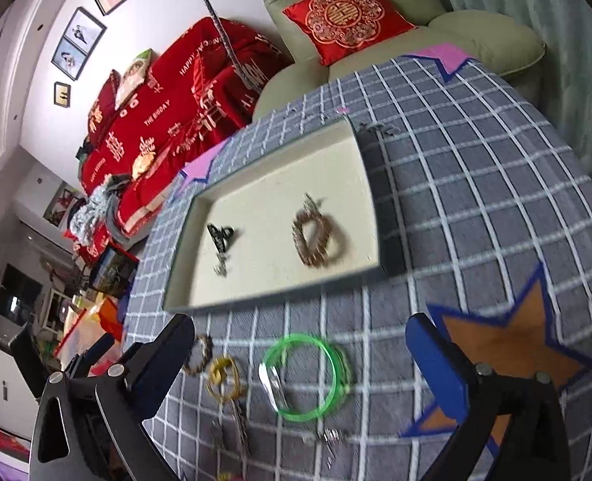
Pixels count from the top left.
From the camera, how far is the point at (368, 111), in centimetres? 32 centimetres or so.
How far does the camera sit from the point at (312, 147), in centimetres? Somewhere near 33 centimetres.
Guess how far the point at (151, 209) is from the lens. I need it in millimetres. That's 1409 millimetres.
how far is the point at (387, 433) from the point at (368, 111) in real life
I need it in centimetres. They're about 38 centimetres apart.
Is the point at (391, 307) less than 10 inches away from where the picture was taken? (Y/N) Y
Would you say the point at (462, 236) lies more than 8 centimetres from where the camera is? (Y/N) Y
